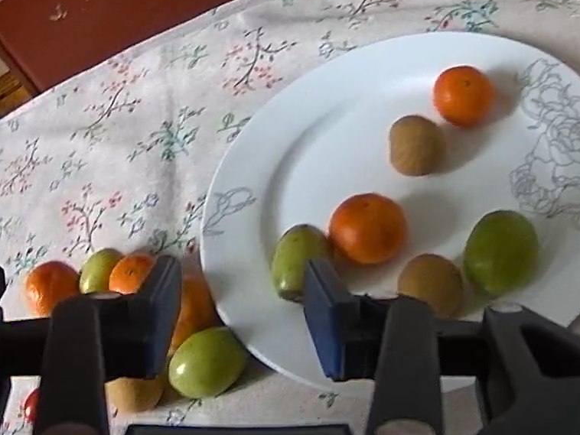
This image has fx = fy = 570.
Counting pixel rows from the top of the image, which of the small brown fruit seen at [416, 141] or the green plum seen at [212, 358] has the lower row index?

the small brown fruit

If this photo were printed on thin paper and viewed through the back against a light, would the green plum appear to the right or left of the small brown fruit seen at [416, 141]?

right

If a cloth is pulled across the picture starting from the right edge, which gets covered first: the green plum or the small brown fruit seen at [416, 141]?

the small brown fruit

Suppose the white plate seen at [548, 155] gets flicked horizontally so it crosses the whole picture before leaving. Does it go left or right?

left

